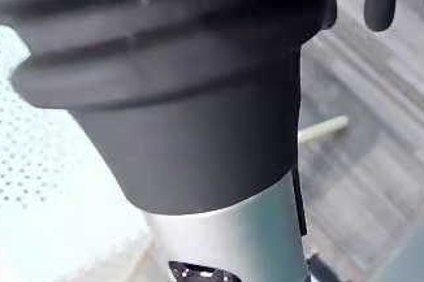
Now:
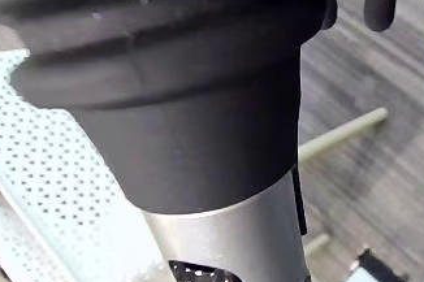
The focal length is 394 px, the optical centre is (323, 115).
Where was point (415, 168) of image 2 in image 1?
[368, 178]
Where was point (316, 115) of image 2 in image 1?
hidden
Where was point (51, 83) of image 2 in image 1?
on the gripper
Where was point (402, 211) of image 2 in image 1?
[352, 218]
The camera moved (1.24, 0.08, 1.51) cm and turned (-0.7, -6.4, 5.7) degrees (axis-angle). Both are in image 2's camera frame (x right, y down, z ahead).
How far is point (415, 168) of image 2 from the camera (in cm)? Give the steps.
In image 1: (368, 178)
Lens distortion: small
With the camera's turn undone = (368, 178) rotated by (0.7, 6.4, -5.7) degrees = (419, 167)
Parallax in x = 419 - 415 = 4 px, too small to triangulate
Estimated depth ≈ 76.9 cm
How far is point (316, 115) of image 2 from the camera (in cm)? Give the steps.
In image 1: hidden, so can't triangulate
Estimated depth ≈ 87.1 cm
